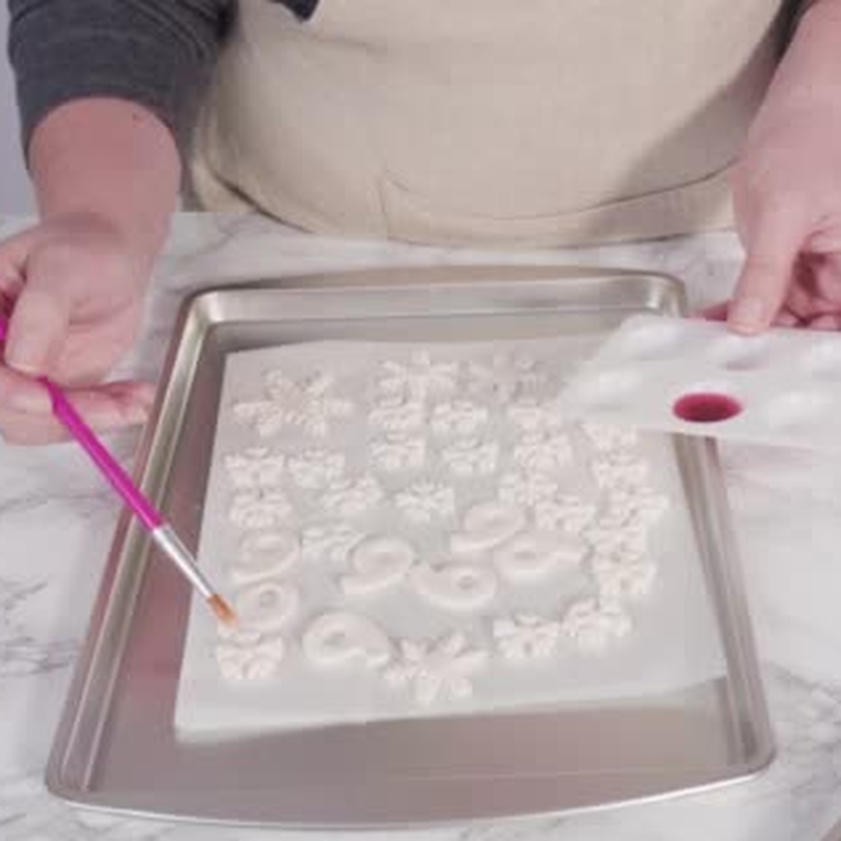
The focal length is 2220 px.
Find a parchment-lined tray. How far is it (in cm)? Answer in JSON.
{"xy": [388, 752], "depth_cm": 80.2}
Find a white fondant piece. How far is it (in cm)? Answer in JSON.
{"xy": [436, 667], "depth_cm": 82.5}
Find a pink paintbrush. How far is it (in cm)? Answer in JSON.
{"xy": [104, 462], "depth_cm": 86.3}
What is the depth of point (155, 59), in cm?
104.1
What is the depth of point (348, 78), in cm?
106.6
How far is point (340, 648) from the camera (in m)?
0.832
